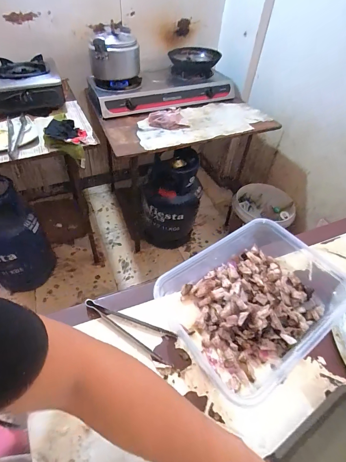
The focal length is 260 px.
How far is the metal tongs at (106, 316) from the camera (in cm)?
54.5
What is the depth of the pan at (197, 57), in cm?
144.1
